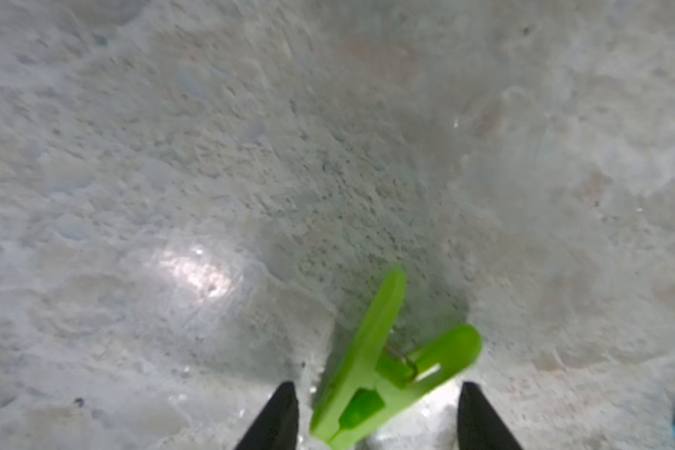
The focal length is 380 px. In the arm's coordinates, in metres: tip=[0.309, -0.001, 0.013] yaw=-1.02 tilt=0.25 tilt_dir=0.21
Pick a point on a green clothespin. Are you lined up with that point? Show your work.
Green clothespin: pixel (378, 383)
Spot straight below the gripper: (376, 392)
Error right in the picture ≈ 0.000 m
Error up in the picture ≈ 0.002 m
Picture right, in the arm's axes = (cos(yaw), sin(yaw)) = (cos(-1.02), sin(-1.02)) = (0.523, -0.852)
Picture up, in the arm's axes = (-sin(yaw), cos(yaw)) = (0.852, 0.523)
Move = error right × picture right + error up × picture up = 0.000 × (0.523, -0.852) + 0.002 × (0.852, 0.523) = (0.002, 0.001) m
Goal = tip + move = (0.309, -0.001) + (0.002, 0.001) = (0.311, 0.000) m
Distance to move = √(0.002² + 0.001²) = 0.002 m
Lined up (within 0.02 m)? 0.002 < 0.02, so yes
